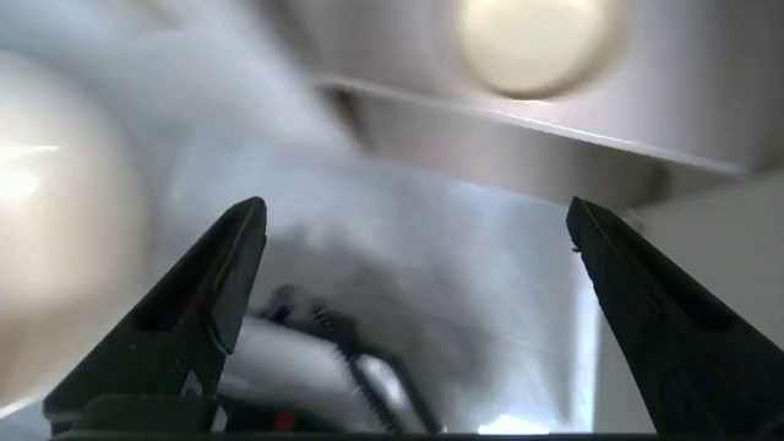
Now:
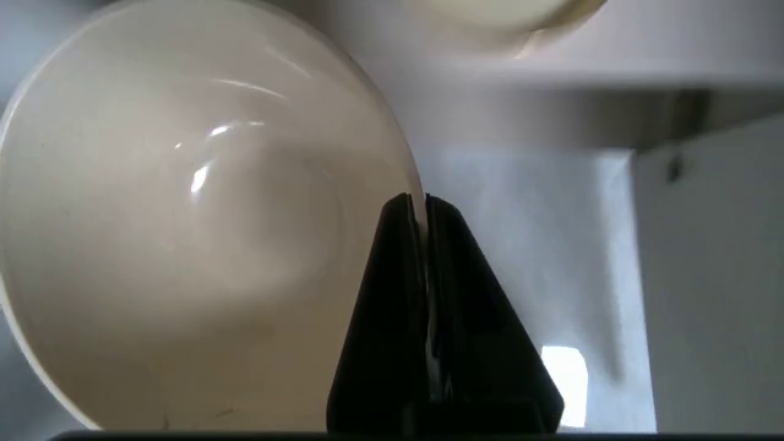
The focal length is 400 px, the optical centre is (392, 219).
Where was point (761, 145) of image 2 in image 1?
[689, 212]
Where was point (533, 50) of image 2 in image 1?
[539, 105]
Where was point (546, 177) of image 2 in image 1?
[535, 222]
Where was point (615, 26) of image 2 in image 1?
[599, 102]
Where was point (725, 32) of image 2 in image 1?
[670, 123]
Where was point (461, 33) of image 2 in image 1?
[492, 82]
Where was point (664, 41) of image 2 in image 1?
[630, 119]
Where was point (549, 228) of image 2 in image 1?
[528, 267]
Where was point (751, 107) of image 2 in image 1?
[688, 185]
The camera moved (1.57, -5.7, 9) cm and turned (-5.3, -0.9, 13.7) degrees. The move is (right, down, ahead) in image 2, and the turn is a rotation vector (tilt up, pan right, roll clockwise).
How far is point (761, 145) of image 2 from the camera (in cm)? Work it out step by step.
Match in image 1: (689, 212)
Lens distortion: small
Corrected for the turn = (689, 212) rotated by (5.3, 0.9, -13.7) degrees = (688, 102)
Disparity in x = 688 - 761 = -73 px
Pixels from centre = 688 - 392 = 296 px
Depth = (focal length · move right - pixels from centre · move ahead) / disparity = (400 · 1.57 - 296 · 9) / (-73) = (628 - 2664) / (-73) = -2036 / (-73) = 27.9 cm
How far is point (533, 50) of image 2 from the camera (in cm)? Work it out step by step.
Match in image 1: (539, 105)
Lens distortion: small
Corrected for the turn = (539, 105) rotated by (5.3, 0.9, -13.7) degrees = (514, 29)
Disparity in y = 29 - 50 = -21 px
Pixels from centre = 29 - 219 = -190 px
Depth = (focal length · move down - pixels from centre · move ahead) / disparity = (400 · (-5.7) - (-190) · 9) / (-21) = (-2280 - (-1710)) / (-21) = -570 / (-21) = 27.1 cm
